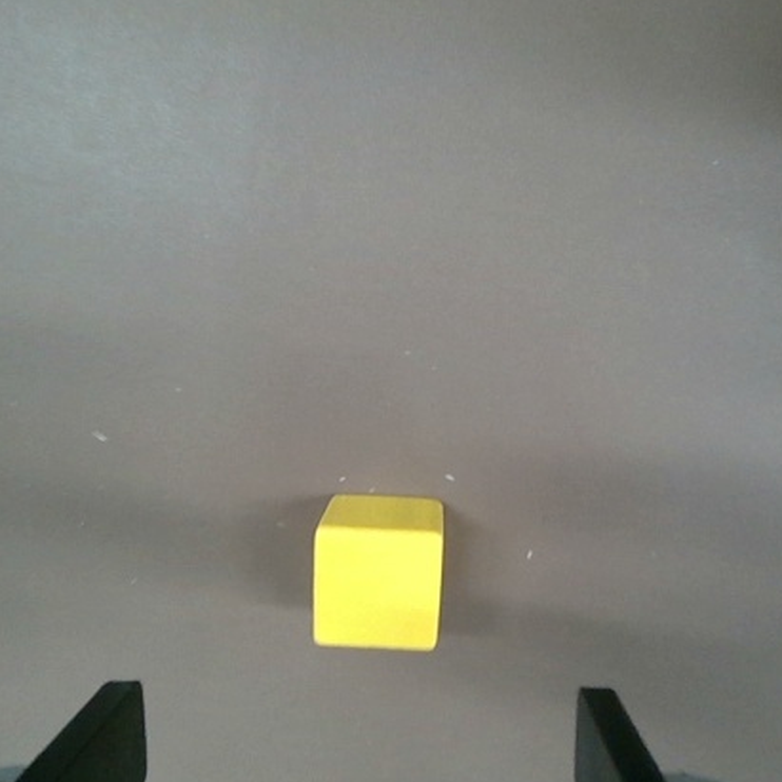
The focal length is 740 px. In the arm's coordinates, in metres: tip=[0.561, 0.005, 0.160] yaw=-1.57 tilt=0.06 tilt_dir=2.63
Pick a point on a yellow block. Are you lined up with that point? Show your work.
Yellow block: pixel (379, 547)
Going straight down, the gripper lands at: (392, 543)
Offset right in the image ~ -0.005 m
Offset up in the image ~ -0.001 m
Image right, in the arm's axes = (cos(yaw), sin(yaw)) = (cos(-1.57), sin(-1.57)) = (0.001, -1.000)
Image up, in the arm's axes = (-sin(yaw), cos(yaw)) = (1.000, 0.001)
Move = offset right * image right + offset up * image up = -0.005 * (0.001, -1.000) + (-0.001) * (1.000, 0.001) = (-0.001, 0.005) m
Target = tip + move = (0.561, 0.005) + (-0.001, 0.005) = (0.560, 0.010) m
Distance to move = sqrt((-0.001)**2 + 0.005**2) = 0.005 m
Lined up (within 0.02 m)? 0.005 < 0.02, so yes
